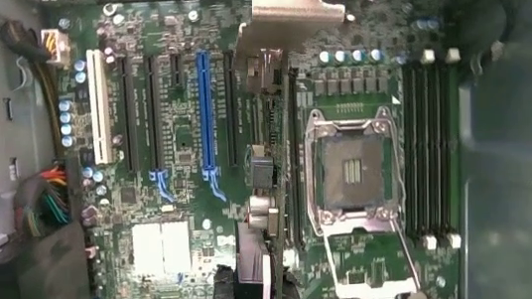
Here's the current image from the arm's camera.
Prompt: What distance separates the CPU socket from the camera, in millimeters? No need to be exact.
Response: 319 millimetres

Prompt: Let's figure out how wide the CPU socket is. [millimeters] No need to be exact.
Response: 79 millimetres

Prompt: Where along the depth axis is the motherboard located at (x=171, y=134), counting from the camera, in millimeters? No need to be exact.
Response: 313 millimetres

